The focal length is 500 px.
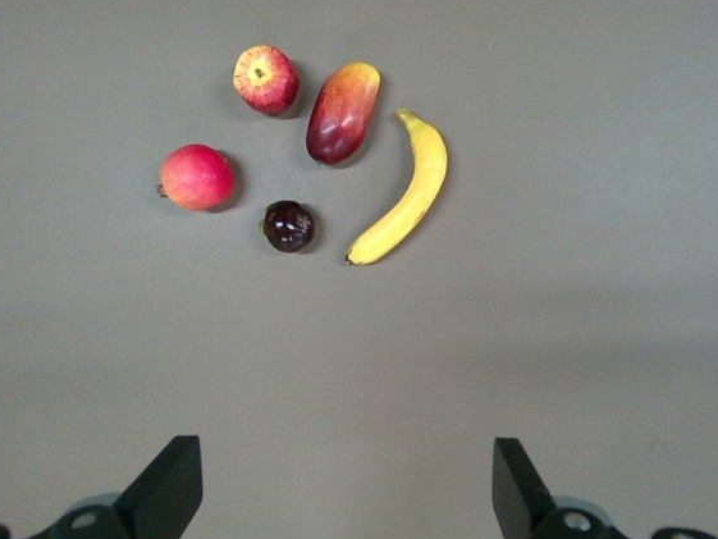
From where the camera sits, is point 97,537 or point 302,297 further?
point 302,297

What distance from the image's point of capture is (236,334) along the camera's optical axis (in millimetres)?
637

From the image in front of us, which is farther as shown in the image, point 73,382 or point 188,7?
point 73,382

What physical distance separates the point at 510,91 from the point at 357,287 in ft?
0.973

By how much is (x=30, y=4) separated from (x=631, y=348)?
2.788ft

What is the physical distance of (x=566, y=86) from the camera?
1.883ft

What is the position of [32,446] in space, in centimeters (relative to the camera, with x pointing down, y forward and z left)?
(23.8, 67.5, 43.9)

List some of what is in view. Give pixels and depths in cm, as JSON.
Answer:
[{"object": "apple", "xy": [268, 78], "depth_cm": 54.5}, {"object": "banana", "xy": [422, 187], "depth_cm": 56.1}]

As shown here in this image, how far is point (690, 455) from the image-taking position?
593mm

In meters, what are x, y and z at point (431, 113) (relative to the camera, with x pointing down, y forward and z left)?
(-0.187, 0.592, -0.087)

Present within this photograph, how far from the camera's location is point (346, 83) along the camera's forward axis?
548 millimetres

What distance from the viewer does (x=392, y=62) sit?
1.941 feet

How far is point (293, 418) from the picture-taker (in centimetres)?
63.9

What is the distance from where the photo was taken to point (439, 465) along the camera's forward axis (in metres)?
0.625

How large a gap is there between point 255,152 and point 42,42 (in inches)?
11.71

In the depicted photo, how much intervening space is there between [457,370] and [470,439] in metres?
0.091

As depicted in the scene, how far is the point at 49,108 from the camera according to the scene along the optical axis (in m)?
0.633
